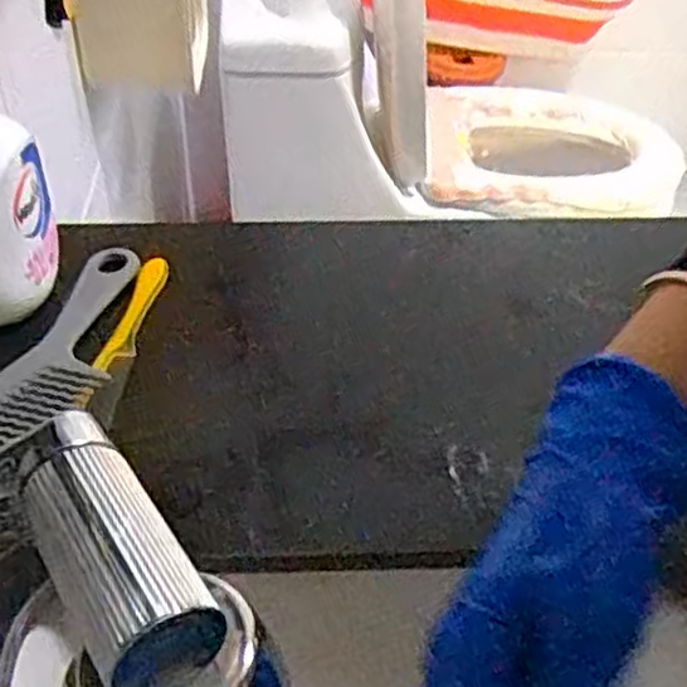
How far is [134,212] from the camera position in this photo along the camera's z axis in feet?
3.71

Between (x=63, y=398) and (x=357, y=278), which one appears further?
(x=357, y=278)

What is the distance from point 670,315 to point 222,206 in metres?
0.98

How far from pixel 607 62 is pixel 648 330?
1.66 meters

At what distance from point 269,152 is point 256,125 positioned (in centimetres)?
4.5

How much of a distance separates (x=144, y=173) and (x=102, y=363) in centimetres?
65.1

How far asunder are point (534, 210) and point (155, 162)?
54.3 cm

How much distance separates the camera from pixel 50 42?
821 mm

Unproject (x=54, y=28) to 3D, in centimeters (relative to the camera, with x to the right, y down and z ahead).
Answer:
(-26.5, -28.9, 81.2)

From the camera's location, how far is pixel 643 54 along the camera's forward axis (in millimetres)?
1837

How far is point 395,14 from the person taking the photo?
4.378 ft

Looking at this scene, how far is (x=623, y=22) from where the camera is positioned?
69.71 inches

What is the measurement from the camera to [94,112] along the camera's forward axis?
0.96 meters

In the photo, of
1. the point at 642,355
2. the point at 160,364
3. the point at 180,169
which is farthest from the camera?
the point at 180,169

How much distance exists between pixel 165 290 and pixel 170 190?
0.64 meters

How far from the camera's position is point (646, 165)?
1349 mm

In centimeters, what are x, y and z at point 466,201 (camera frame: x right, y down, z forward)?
(17.3, -20.1, 126.4)

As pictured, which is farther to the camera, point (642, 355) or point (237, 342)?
point (237, 342)

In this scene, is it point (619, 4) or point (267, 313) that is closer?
point (267, 313)

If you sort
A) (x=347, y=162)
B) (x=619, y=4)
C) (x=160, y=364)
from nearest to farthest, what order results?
(x=160, y=364)
(x=347, y=162)
(x=619, y=4)

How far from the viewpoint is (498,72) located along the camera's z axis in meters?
1.74

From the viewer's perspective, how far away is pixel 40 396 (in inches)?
18.40

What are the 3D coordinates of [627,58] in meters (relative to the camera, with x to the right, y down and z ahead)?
(0.577, -0.582, 1.830)
